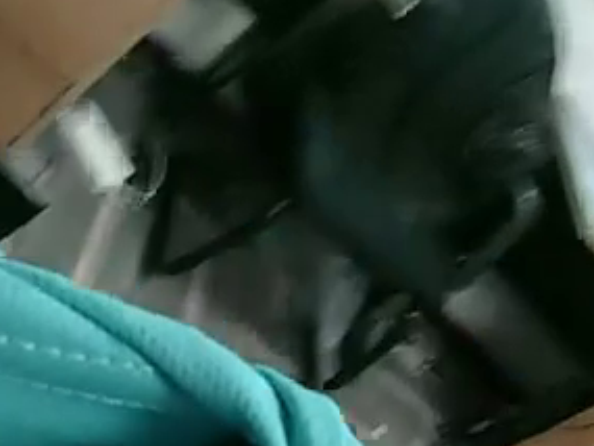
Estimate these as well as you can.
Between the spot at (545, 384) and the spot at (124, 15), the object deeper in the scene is the spot at (545, 384).
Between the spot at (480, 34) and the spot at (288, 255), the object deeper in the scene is the spot at (288, 255).
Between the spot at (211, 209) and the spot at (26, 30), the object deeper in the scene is the spot at (211, 209).
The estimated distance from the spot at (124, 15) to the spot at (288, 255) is 0.86m.
